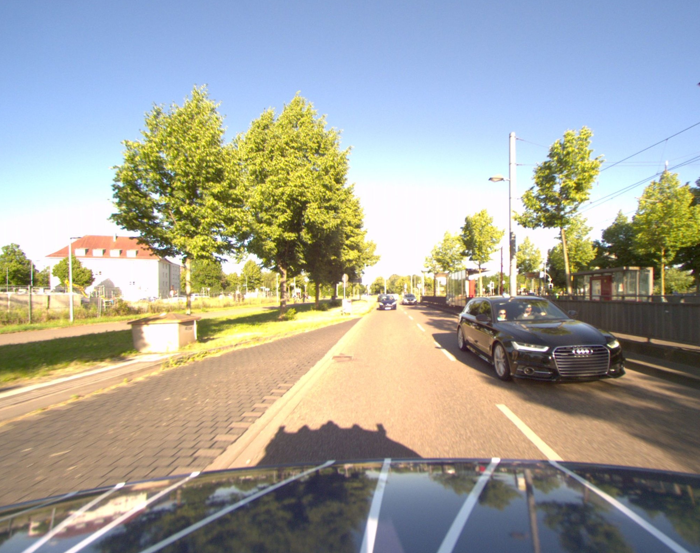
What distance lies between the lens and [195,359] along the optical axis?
7.86 metres

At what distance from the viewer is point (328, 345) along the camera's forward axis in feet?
34.5

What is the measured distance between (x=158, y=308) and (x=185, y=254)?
17.2 meters

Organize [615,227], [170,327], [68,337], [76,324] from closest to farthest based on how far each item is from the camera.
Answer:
[170,327] < [68,337] < [76,324] < [615,227]

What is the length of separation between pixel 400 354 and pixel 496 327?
269 centimetres

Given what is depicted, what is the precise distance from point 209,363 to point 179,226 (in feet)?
14.1

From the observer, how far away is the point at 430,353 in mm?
8653

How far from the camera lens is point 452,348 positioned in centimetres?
898

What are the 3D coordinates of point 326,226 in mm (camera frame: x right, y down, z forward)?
(-1159, -2828, 19004)

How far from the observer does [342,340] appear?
456 inches

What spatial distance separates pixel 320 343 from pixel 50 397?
6787 millimetres

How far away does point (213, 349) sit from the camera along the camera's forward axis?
9256 mm

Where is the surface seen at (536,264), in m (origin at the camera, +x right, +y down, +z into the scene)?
(22.09, -1.45, 35.28)

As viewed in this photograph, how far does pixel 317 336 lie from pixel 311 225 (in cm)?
745

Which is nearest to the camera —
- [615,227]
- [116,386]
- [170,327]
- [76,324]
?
[116,386]

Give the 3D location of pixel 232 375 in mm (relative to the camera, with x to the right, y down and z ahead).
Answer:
(-2353, 2046, 6820)

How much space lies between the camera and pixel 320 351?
9.49 m

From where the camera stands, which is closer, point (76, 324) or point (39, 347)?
point (39, 347)

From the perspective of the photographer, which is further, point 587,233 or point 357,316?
point 587,233

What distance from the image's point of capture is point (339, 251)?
91.4 feet

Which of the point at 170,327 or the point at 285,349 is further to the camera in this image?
the point at 285,349

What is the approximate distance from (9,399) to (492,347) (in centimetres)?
771

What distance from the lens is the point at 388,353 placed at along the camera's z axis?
8.90 m
